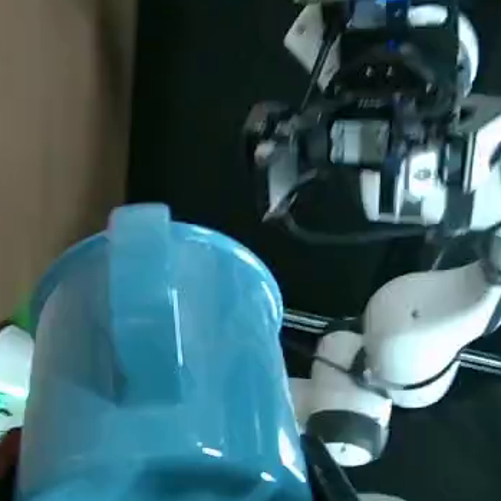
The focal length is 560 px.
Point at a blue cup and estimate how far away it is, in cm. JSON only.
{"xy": [154, 404], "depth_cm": 11.3}
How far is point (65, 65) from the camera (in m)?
1.043
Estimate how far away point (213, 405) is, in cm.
11.6
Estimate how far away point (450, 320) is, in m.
0.542
